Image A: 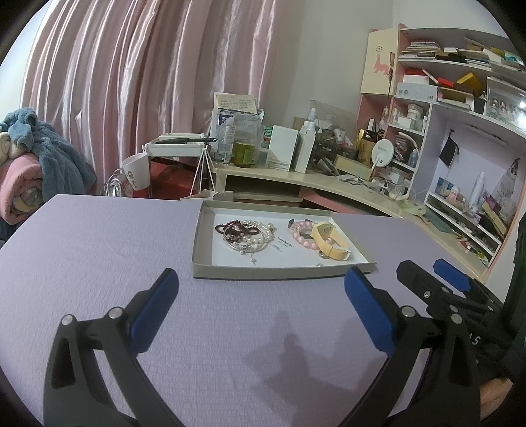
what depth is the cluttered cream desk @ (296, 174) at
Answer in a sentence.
The camera sees the cluttered cream desk @ (296, 174) at a depth of 860 mm.
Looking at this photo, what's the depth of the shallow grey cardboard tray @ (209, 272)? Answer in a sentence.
In camera coordinates, the shallow grey cardboard tray @ (209, 272) has a depth of 246 mm.
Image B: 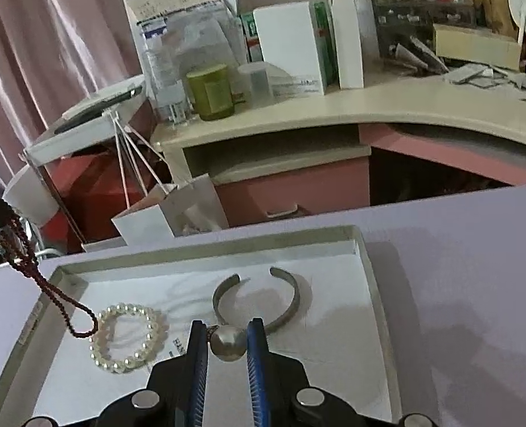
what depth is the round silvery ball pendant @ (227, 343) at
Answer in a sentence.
The estimated depth of the round silvery ball pendant @ (227, 343) from the camera is 110 mm.
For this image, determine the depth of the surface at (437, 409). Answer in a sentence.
The z-distance from the camera to the surface at (437, 409) is 172 mm.
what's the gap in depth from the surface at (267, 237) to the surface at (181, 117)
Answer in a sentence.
The surface at (181, 117) is farther from the camera than the surface at (267, 237) by 349 mm.
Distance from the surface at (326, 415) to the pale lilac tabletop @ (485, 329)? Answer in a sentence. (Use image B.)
The segment joining the pale lilac tabletop @ (485, 329) and the surface at (326, 415) has a length of 208 mm.
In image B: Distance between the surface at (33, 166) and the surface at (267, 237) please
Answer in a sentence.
The vector from the surface at (33, 166) to the surface at (267, 237) has a length of 526 mm.
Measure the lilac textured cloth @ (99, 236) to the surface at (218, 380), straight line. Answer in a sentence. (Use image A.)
The distance separating the lilac textured cloth @ (99, 236) and the surface at (218, 380) is roughly 297 mm.
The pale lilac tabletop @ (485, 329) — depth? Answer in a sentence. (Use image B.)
The depth at the pale lilac tabletop @ (485, 329) is 206 mm.
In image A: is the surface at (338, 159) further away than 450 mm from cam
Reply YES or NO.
YES.
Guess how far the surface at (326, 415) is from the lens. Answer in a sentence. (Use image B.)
The camera sees the surface at (326, 415) at a depth of 64 mm.
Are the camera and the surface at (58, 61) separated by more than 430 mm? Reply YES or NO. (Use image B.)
YES.
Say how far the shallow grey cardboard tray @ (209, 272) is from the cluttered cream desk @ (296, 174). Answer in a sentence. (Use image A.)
The distance separating the shallow grey cardboard tray @ (209, 272) and the cluttered cream desk @ (296, 174) is roughly 697 mm.
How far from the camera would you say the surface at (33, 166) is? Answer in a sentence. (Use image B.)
In camera coordinates, the surface at (33, 166) has a depth of 564 mm.
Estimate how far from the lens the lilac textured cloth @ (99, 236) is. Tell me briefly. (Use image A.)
The lilac textured cloth @ (99, 236) sits 265 mm from the camera.
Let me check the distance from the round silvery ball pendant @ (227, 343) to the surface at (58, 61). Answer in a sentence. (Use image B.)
The estimated distance from the surface at (58, 61) to the round silvery ball pendant @ (227, 343) is 1033 mm.
